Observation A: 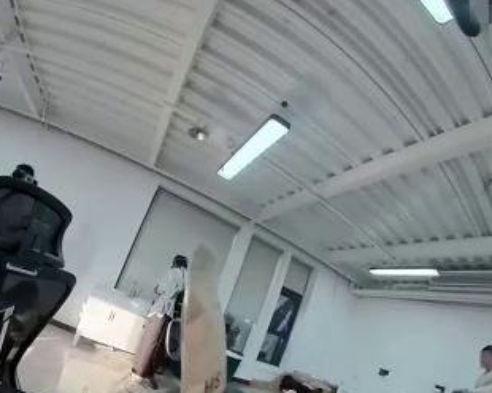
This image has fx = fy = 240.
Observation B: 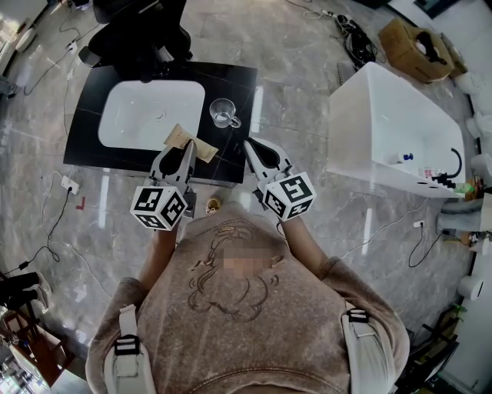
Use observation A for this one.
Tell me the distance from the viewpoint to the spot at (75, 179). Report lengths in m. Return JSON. {"estimate_m": 3.06}
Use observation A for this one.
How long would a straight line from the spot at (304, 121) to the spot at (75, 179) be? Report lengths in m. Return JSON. {"estimate_m": 3.08}
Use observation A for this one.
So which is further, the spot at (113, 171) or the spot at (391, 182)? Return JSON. {"estimate": "spot at (113, 171)"}
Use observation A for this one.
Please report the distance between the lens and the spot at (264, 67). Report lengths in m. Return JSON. {"estimate_m": 1.97}
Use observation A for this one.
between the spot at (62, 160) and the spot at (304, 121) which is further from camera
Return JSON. {"estimate": "spot at (62, 160)"}
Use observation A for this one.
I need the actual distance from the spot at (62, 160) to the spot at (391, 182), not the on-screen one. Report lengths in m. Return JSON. {"estimate_m": 4.25}
